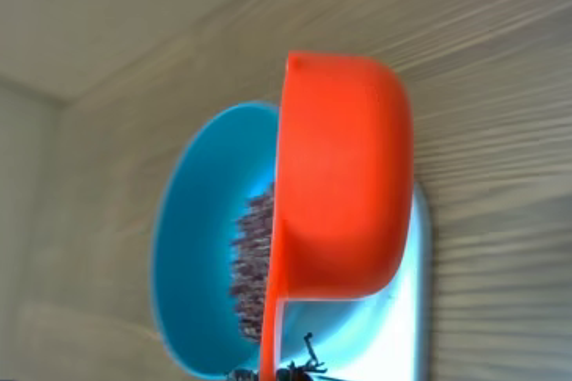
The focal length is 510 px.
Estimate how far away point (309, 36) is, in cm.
45.2
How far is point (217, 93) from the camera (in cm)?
55.0
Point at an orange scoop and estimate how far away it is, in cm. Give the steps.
Location: (345, 145)
Edge pixels: (273, 233), (403, 244)
Apparent size = sqrt((403 - 273)**2 + (244 - 233)**2) = 130 px
True size ~ 2.7 cm
Distance = focal length * true size / apparent size = 510 * 2.7 / 130 = 10.6 cm
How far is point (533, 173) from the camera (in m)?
0.277
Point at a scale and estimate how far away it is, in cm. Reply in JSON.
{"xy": [370, 337], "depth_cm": 30.6}
